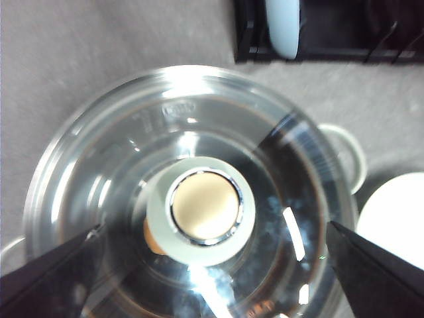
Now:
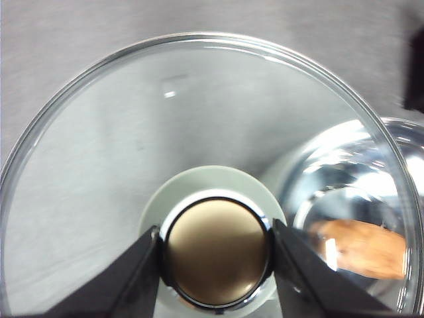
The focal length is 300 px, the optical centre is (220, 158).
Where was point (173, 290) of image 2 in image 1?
moved
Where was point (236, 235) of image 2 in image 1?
moved
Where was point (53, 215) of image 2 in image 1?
out of view
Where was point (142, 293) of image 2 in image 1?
on the gripper
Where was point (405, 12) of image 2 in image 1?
out of view
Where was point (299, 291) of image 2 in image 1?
on the gripper
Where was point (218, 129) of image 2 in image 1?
[30, 138]
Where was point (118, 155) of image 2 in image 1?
out of view
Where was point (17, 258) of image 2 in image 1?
out of view
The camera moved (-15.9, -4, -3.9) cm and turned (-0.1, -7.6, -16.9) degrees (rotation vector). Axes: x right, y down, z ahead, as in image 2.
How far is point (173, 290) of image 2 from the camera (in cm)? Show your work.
Match in image 1: it moved, so can't triangulate
Depth by eye: about 11.2 cm
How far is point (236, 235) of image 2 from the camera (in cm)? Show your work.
Match in image 1: it moved, so can't triangulate
Depth by eye: about 11.4 cm
